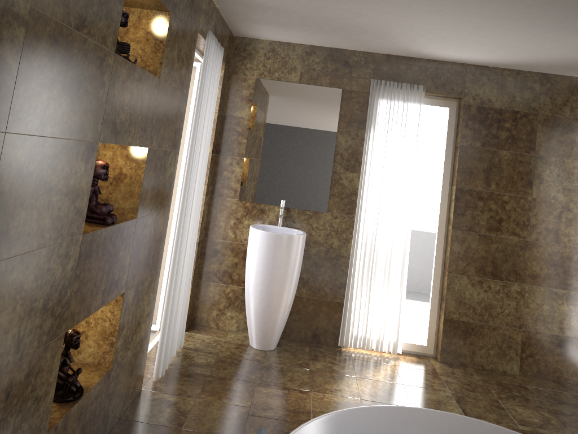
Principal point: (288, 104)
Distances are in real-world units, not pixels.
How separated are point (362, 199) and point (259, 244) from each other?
0.97 m

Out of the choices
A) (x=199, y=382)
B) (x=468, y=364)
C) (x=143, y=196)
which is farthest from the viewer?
(x=468, y=364)

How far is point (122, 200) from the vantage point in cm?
246

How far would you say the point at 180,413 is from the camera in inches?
106

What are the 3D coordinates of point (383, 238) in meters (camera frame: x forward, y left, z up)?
(4.08, -0.79, -1.12)

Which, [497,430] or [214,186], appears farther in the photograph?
[214,186]

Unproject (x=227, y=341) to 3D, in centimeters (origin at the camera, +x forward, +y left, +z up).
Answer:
(384, 49, -186)

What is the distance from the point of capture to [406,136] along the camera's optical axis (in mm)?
4184

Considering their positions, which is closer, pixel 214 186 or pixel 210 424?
pixel 210 424

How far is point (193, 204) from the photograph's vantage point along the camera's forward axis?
3.48 m

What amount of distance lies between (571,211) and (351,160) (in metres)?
1.86

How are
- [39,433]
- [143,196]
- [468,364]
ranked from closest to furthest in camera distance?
1. [39,433]
2. [143,196]
3. [468,364]

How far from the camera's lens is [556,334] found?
396 centimetres

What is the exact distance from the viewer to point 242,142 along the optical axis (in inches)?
168

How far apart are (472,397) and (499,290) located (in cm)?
92

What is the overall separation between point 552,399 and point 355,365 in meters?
1.43

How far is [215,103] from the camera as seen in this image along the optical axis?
3743 millimetres

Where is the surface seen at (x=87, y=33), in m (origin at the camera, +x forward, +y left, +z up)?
(1.70, 0.70, 0.25)

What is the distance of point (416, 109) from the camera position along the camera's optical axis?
13.8 feet

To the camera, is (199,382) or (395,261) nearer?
(199,382)

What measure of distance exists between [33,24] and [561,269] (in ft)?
14.0

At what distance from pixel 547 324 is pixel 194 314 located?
2902 millimetres

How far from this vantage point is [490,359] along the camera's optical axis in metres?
3.96
